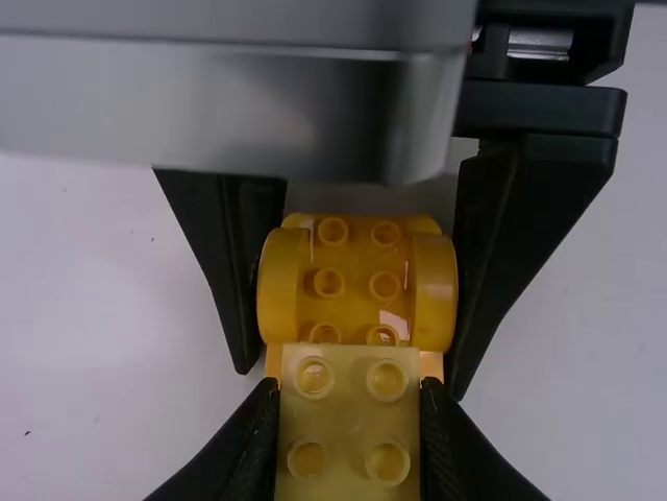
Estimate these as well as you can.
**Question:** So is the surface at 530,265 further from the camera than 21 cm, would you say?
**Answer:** no

